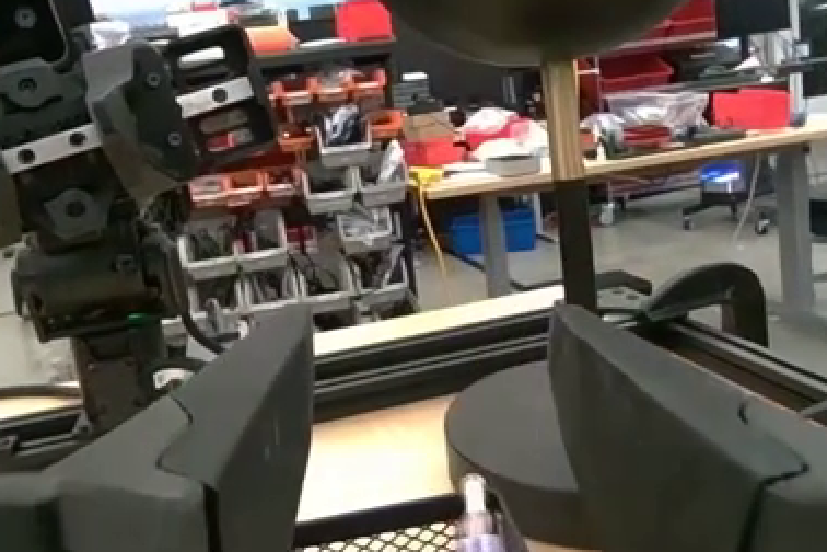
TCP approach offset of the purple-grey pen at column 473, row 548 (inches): 0.7
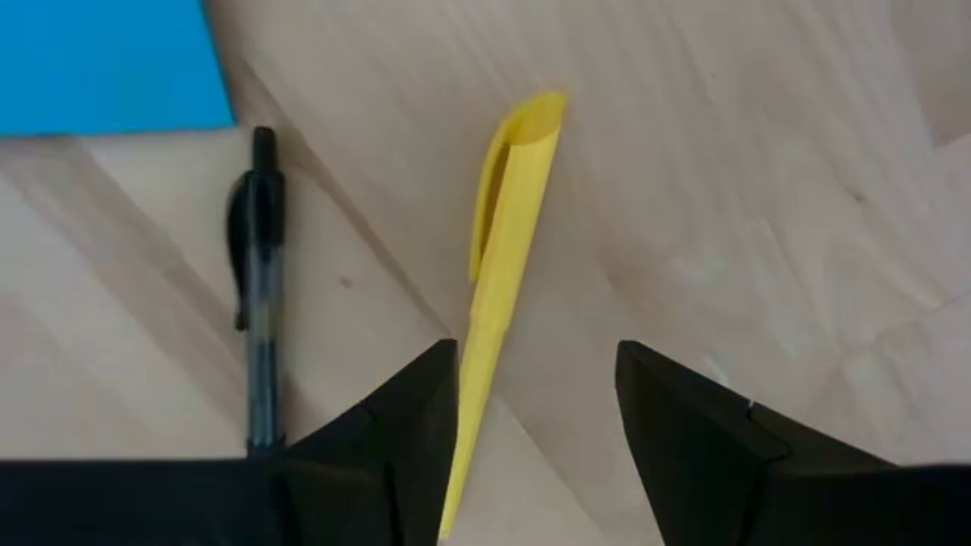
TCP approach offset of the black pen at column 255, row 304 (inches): 1.1
